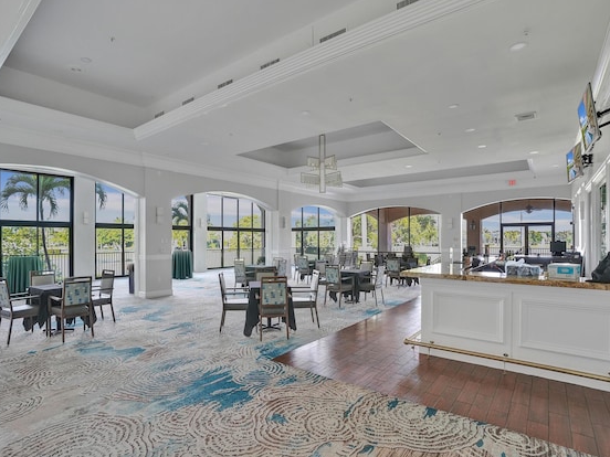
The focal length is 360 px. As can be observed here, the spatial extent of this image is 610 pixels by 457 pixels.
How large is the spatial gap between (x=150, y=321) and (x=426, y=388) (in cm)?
454

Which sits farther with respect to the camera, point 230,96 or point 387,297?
point 387,297

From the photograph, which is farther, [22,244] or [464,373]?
[22,244]

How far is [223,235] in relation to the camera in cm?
1591

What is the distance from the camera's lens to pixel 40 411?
2833 mm

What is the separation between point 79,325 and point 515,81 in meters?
7.19

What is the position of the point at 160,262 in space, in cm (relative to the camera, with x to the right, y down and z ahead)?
(-354, 83, 860)

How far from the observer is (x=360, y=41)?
11.9 feet

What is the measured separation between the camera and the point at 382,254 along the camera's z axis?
1459cm

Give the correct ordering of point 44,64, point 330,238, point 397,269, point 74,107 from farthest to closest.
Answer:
1. point 330,238
2. point 397,269
3. point 74,107
4. point 44,64

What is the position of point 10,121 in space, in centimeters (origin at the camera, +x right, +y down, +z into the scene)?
(-498, -180, 588)

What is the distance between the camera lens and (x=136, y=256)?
333 inches

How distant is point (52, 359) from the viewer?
159 inches

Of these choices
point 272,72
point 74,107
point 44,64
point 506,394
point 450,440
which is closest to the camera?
point 450,440

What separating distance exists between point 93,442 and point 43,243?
10.6 m

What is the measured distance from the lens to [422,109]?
5434 mm

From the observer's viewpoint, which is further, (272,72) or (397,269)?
(397,269)

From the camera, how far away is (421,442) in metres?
2.47

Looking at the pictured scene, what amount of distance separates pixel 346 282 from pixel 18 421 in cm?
579

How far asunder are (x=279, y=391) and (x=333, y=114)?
13.4ft

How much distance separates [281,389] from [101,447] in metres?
1.48

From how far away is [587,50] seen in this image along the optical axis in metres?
3.79

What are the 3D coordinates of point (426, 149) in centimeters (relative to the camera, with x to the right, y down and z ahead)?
(262, -171, 786)
